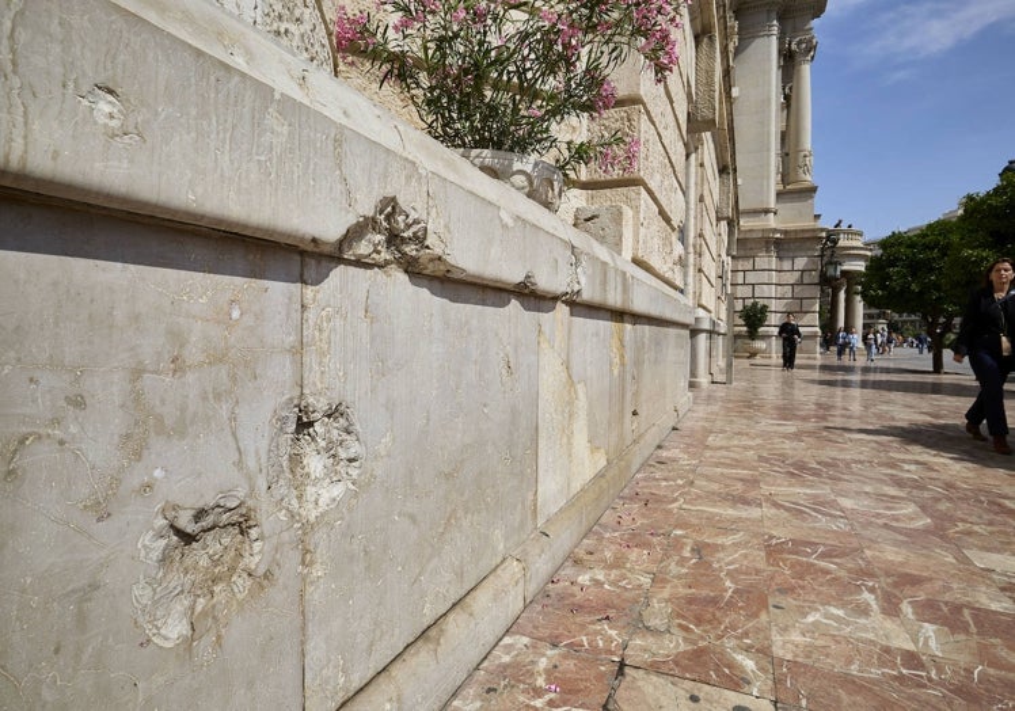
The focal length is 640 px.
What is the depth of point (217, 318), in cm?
216.7
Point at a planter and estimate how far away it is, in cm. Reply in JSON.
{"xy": [520, 174], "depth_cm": 319.4}
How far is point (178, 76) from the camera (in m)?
2.077
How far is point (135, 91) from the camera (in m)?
2.036
